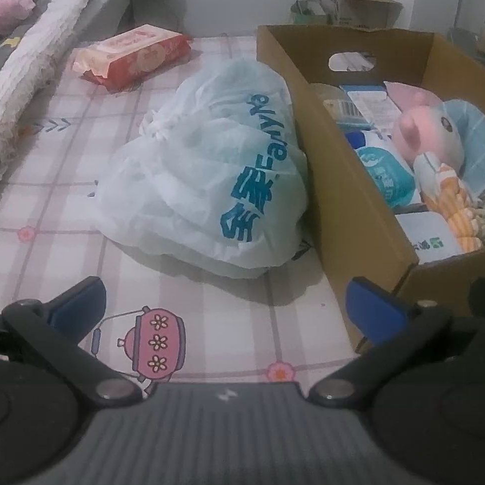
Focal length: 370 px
**Question:** Pretend the robot grabs the red-and-white wipes pack seen at 133,55 and brings it to the white plastic bag seen at 218,172. Does the gripper carry it left or right in the frame?
**Answer:** right

**Question:** Would the gripper, opening to 200 mm, be wide enough for the white plastic bag seen at 218,172? Write 1 for yes and 0 for no.
**Answer:** 1

**Question:** Destination is the red-and-white wipes pack seen at 133,55. Moving the white plastic bag seen at 218,172 there: closer to the camera or farther from the camera?
**Answer:** farther

**Question:** Regarding the picture, is the white plastic bag seen at 218,172 down or up from the red-and-white wipes pack seen at 133,55?
**Answer:** down

